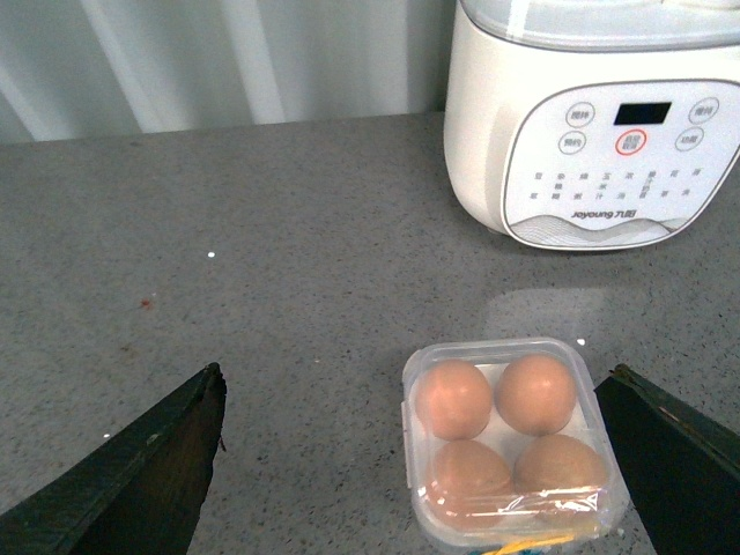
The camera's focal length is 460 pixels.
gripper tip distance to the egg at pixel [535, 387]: 16.1 cm
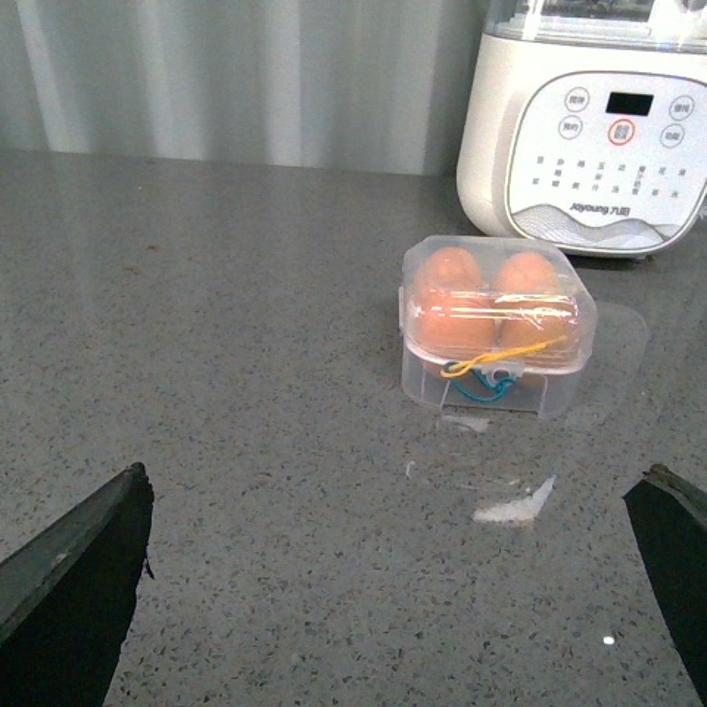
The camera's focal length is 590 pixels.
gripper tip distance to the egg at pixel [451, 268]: 25.0 cm
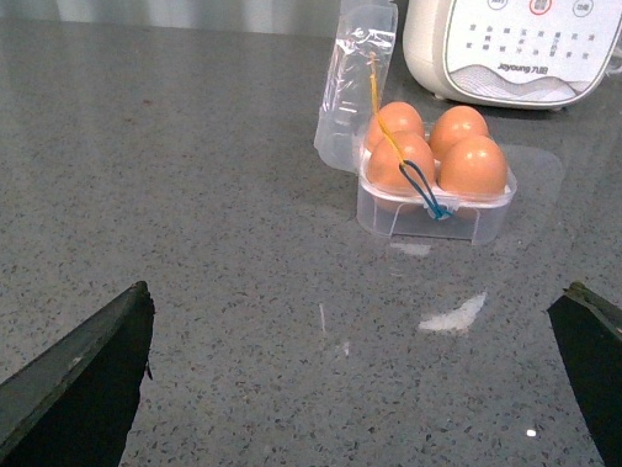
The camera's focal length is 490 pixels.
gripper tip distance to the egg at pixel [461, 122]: 26.3 cm
